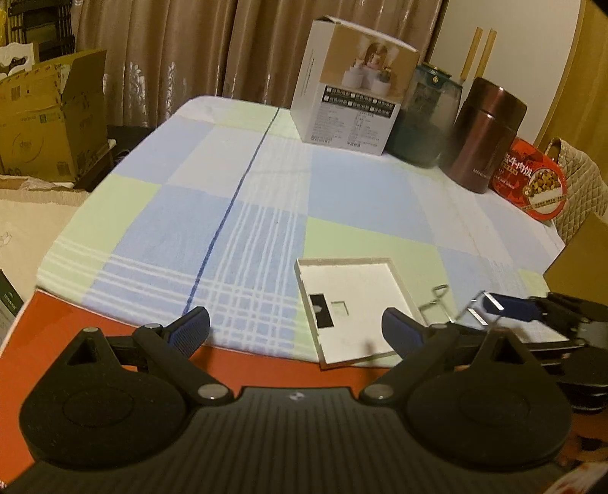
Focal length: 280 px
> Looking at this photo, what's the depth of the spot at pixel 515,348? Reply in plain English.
Around 67mm.
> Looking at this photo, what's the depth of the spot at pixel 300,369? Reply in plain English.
Around 163mm.
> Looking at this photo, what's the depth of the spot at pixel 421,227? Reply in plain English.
Around 303mm.
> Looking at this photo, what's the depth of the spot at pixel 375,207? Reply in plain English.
Around 309mm.
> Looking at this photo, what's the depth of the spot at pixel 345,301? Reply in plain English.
Around 206mm.
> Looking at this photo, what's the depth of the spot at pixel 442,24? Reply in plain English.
Around 846mm.
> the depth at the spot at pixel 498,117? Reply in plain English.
Depth: 344mm.
